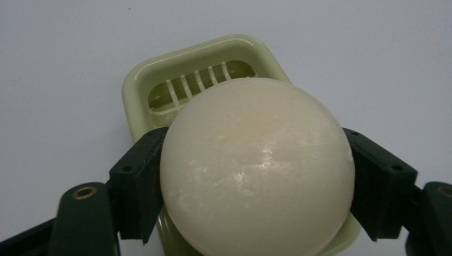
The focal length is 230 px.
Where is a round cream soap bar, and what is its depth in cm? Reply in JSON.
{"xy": [258, 168], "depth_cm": 6.4}
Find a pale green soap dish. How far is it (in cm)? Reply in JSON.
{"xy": [173, 77], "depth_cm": 13.5}
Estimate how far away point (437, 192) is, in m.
0.06
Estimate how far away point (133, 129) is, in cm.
11.1
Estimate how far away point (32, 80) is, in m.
0.16
